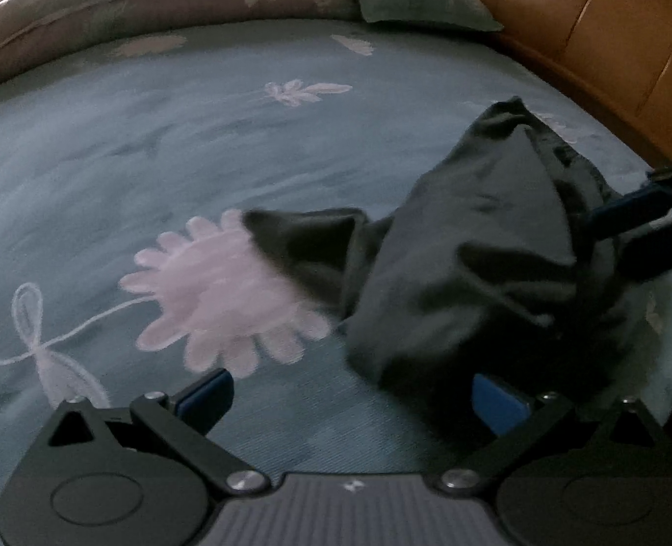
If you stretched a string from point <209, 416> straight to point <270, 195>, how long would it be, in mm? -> approx. 213 mm
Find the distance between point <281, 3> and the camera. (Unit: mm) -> approx. 692 mm
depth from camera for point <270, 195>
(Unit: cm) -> approx. 29.5 cm
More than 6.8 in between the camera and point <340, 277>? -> yes
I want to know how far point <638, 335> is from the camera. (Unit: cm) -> approx. 25.2 cm
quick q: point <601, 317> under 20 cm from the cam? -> no
